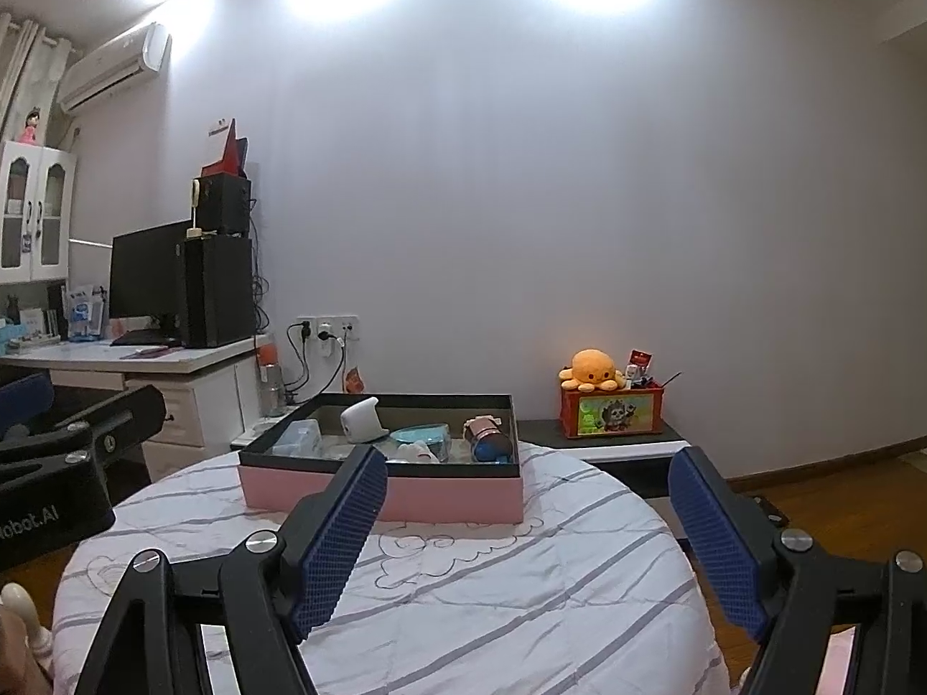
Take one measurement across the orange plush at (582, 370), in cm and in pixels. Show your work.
Actual size: about 17.9 cm
Opposite edges: (562, 370), (616, 370)
Apparent size = 616 - 562 = 54 px
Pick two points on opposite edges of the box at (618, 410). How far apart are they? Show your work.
Actual size: about 34.1 cm
Opposite edges: (560, 413), (661, 409)
Apparent size = sqrt((661 - 560)^2 + (413 - 409)^2) = 101 px
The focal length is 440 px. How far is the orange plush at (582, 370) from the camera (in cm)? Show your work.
Distance = focal length * actual size / apparent size = 440 * 17.9 / 54 = 145.9 cm
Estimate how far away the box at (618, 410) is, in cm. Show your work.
Distance = focal length * actual size / apparent size = 440 * 34.1 / 101 = 148.6 cm
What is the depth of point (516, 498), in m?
0.372
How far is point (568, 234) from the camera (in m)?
1.542
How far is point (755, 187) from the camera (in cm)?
156.6
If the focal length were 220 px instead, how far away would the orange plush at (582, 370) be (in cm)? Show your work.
Distance = focal length * actual size / apparent size = 220 * 17.9 / 54 = 72.9 cm
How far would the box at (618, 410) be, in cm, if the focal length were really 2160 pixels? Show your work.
Distance = focal length * actual size / apparent size = 2160 * 34.1 / 101 = 729.3 cm
